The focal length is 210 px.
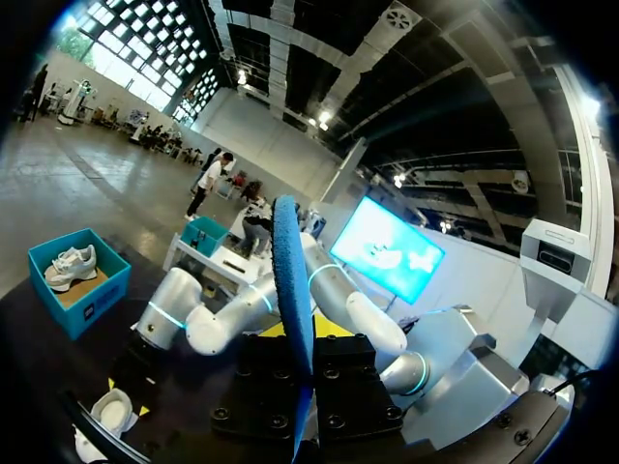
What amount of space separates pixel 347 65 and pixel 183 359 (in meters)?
5.250

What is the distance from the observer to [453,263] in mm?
2488

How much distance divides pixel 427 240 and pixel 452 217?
608.5 cm

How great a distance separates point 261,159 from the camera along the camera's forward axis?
290.75 inches

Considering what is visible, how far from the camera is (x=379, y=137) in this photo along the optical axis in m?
5.253

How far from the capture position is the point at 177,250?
138.4 cm

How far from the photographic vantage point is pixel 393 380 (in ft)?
1.071

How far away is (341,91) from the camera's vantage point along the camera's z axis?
4.326m

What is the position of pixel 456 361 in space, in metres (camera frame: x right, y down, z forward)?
(0.330, 0.276, 0.299)

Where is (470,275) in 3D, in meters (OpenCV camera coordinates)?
(2.170, 0.523, 2.062)

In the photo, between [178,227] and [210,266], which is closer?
[210,266]

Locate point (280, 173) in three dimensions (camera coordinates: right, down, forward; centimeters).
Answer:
(-105.9, -240.0, 745.9)

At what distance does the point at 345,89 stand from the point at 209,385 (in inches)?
228.12

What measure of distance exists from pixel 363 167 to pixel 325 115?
2.453 metres

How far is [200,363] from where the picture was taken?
0.551m

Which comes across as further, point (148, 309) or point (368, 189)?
point (368, 189)

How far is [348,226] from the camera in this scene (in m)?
1.926

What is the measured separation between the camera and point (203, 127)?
22.983 ft

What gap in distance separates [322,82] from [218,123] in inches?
193.13

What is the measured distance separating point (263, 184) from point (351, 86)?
15.479ft

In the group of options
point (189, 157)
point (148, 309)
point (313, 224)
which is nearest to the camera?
point (148, 309)

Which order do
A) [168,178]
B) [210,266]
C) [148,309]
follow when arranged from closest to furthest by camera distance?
1. [148,309]
2. [210,266]
3. [168,178]

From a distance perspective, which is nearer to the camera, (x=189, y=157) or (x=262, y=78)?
(x=262, y=78)
